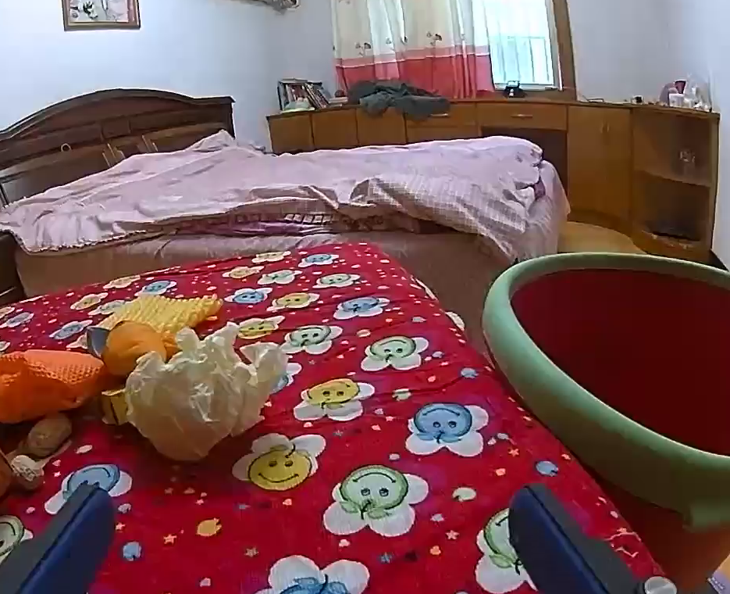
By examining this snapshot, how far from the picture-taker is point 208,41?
9.770 ft

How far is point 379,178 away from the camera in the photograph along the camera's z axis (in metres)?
0.986

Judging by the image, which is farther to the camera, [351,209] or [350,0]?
[350,0]

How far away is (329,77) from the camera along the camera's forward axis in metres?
3.749

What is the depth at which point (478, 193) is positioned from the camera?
913mm

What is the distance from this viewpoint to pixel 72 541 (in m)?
0.072

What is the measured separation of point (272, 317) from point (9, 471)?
0.209 m

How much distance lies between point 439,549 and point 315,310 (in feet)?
0.720

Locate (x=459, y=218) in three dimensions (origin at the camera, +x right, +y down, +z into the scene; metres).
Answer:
(0.178, -0.148, 0.884)

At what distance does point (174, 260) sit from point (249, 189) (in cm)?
27.2

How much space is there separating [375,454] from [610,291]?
0.870ft

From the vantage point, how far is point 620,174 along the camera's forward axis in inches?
101.27

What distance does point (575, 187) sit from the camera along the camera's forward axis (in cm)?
287.1

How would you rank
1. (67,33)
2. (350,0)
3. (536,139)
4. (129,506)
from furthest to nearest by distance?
(350,0) > (536,139) > (67,33) > (129,506)

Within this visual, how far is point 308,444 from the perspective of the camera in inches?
7.87

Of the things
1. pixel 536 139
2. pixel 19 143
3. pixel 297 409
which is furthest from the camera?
pixel 536 139

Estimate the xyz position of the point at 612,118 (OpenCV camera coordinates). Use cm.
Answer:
(151.6, -110.7, 249.8)

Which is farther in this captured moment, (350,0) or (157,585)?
(350,0)

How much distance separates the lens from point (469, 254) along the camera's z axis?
2.924 feet

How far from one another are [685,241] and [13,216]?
127.40 inches

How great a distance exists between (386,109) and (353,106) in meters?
0.273

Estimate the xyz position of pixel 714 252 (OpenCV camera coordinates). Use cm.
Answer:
(174.9, -27.6, 191.7)

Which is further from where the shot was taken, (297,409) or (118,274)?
(118,274)
